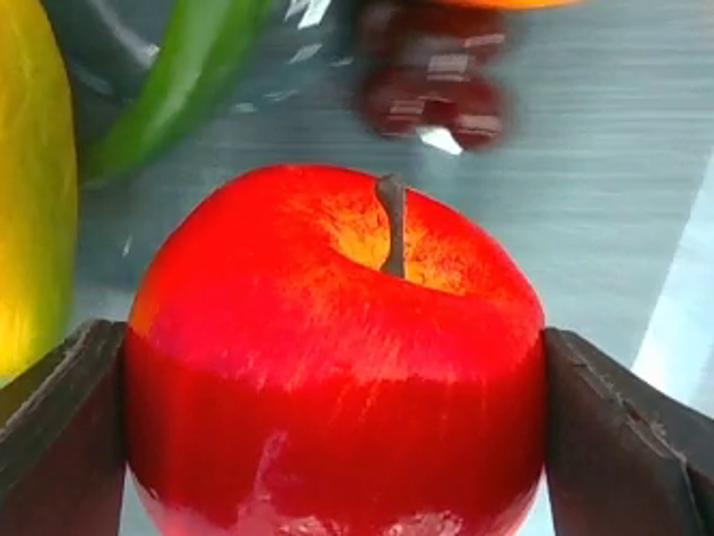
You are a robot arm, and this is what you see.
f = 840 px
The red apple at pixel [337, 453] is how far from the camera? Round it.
11cm.

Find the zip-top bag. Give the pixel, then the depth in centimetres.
Not found.

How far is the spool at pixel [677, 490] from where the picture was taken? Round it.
No spool in this image.

